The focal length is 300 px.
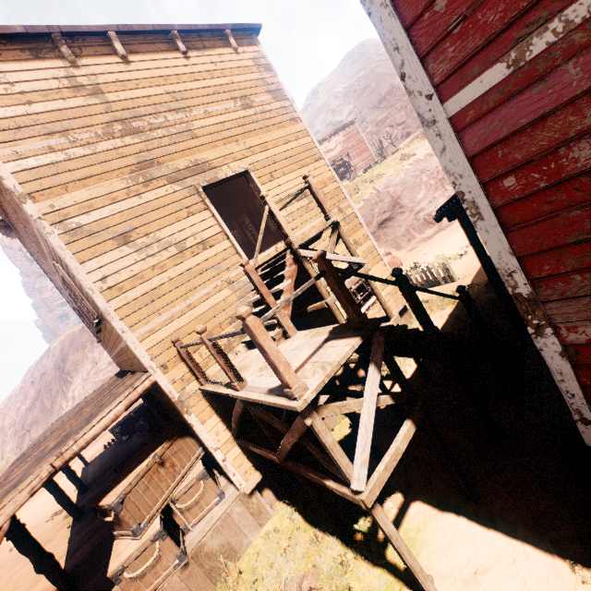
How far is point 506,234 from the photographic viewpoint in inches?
90.7

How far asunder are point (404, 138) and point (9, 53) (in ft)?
184

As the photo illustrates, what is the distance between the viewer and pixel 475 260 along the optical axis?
12695 mm

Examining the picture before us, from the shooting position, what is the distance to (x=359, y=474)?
11.1 ft

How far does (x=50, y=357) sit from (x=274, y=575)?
69.9 m

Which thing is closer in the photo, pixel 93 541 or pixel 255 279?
pixel 255 279

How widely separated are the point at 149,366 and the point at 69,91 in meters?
5.94

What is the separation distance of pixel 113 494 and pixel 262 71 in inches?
457

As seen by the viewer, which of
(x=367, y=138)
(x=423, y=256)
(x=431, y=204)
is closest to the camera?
(x=423, y=256)

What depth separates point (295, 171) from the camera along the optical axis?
916cm

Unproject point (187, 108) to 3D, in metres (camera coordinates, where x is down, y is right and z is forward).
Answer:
(-4.80, -2.76, 7.59)

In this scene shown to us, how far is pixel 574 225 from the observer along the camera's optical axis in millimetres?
2010

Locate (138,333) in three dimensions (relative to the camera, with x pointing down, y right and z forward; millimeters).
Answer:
(770, -3143, 5934)

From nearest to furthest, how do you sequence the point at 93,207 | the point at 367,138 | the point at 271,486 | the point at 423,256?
1. the point at 93,207
2. the point at 271,486
3. the point at 423,256
4. the point at 367,138

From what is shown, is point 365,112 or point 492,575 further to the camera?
point 365,112

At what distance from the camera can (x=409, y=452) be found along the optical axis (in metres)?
6.06

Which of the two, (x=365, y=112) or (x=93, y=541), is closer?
(x=93, y=541)

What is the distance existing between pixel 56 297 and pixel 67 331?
1338cm

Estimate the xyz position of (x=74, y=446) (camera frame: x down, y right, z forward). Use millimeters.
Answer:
(2583, -3783, 5055)

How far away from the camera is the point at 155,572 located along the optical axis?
5.34 metres

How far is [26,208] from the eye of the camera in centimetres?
536

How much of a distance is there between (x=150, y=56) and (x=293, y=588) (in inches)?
450

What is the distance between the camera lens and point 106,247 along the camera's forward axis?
5945 mm
